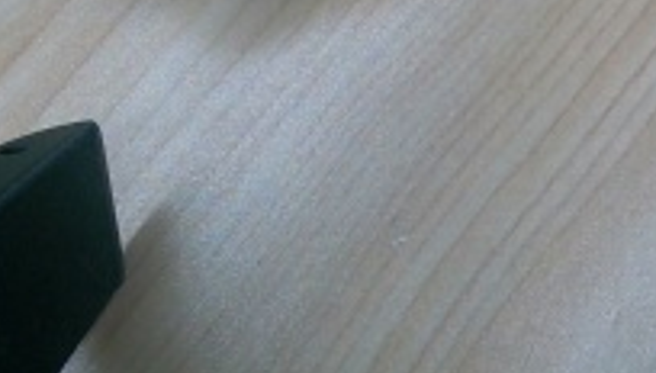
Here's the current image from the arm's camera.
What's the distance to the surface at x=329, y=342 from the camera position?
About 94 mm
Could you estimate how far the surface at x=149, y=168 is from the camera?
About 105 mm
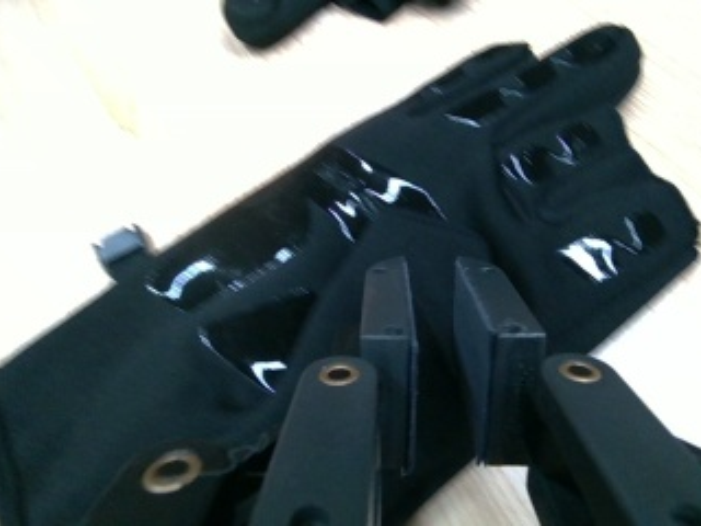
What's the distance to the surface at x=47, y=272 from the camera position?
About 146 mm
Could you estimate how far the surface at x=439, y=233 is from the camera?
About 124 mm
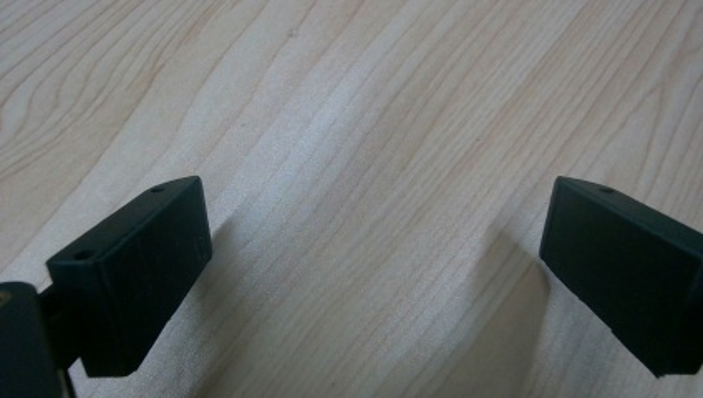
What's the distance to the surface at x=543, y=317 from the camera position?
About 93 mm
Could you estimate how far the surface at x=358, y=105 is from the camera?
About 116 mm
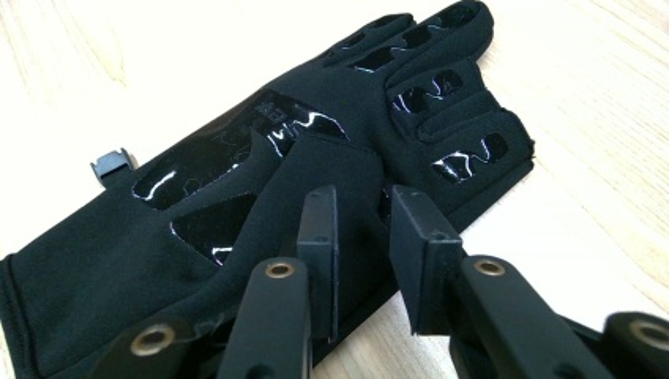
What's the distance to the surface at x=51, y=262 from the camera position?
About 97 mm
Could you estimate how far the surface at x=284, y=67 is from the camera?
About 161 mm
